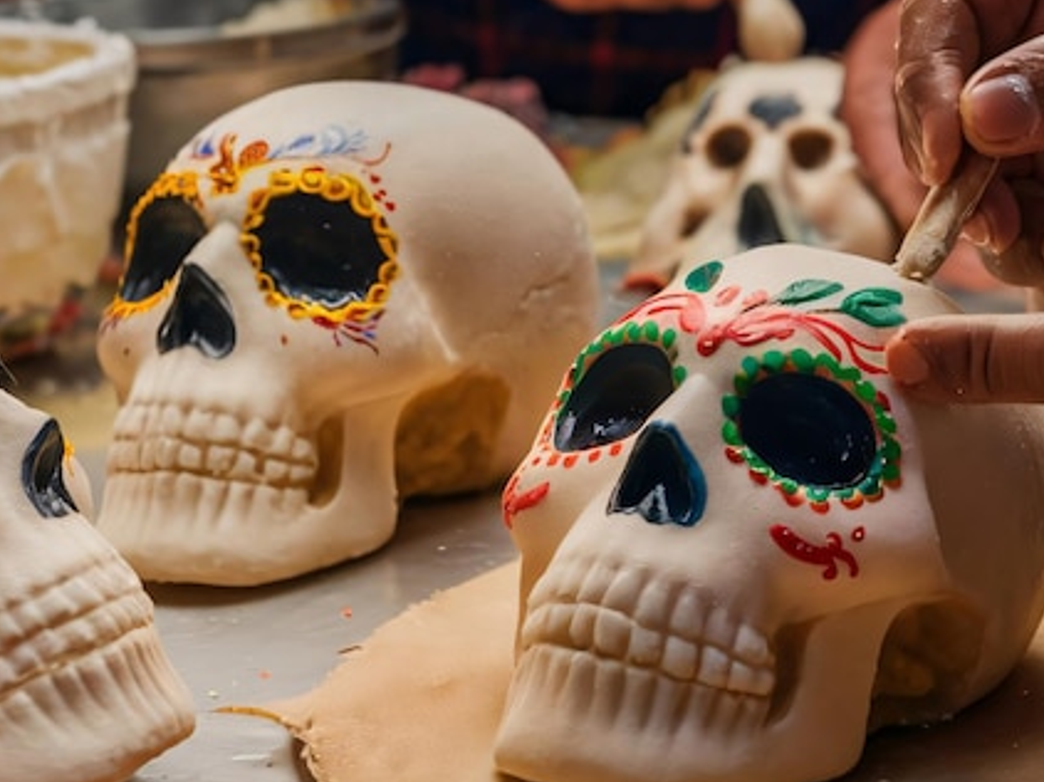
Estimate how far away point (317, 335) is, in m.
0.62
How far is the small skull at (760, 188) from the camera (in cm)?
87.3
